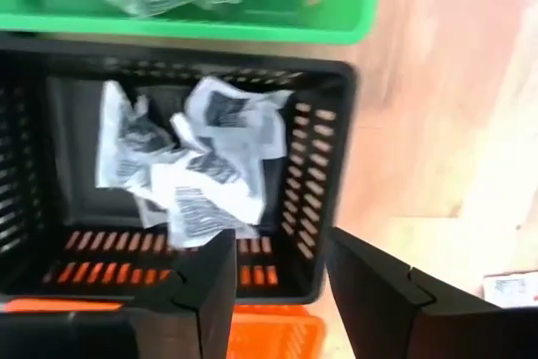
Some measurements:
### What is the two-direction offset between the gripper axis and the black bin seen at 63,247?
left 10.9cm / down 3.5cm

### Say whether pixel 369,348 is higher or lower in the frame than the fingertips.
lower

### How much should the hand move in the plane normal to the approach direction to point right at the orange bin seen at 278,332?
right 0.6cm / down 8.0cm

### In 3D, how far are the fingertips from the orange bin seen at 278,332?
8.9cm

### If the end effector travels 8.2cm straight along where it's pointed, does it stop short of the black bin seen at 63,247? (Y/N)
N

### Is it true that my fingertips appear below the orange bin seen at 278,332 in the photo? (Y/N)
N

